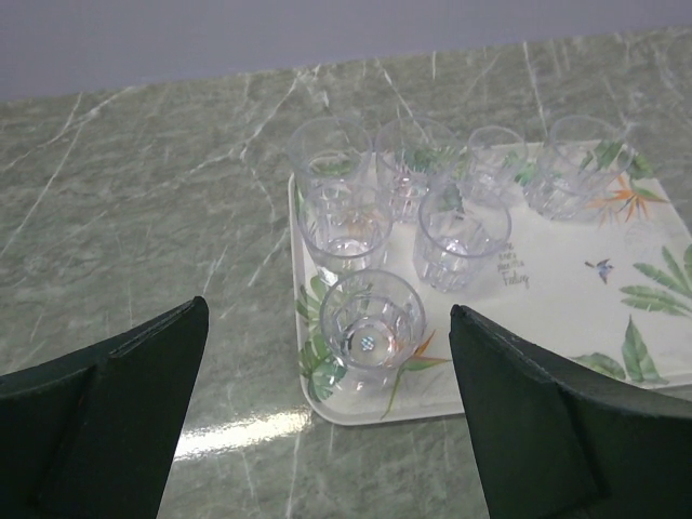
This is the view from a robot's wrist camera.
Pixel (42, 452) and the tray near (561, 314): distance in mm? Taking depth into account, pixel (42, 452) and the tray near (561, 314) are 458 mm apart.
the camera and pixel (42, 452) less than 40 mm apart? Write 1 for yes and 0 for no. 0
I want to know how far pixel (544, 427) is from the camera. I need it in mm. Seen from the camera, pixel (544, 427) lies at a depth of 79 mm.
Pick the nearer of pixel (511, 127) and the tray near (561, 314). Of the two, pixel (511, 127) and the tray near (561, 314), the one nearest the camera is the tray near (561, 314).
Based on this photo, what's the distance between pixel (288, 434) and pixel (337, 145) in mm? From pixel (288, 434) to pixel (337, 145) it is 346 mm.
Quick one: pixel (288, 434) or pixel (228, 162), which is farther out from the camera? Given pixel (228, 162) and pixel (288, 434), the farther one from the lens is pixel (228, 162).
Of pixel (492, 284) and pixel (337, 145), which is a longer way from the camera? Of the two, pixel (492, 284) and pixel (337, 145), the farther is pixel (337, 145).
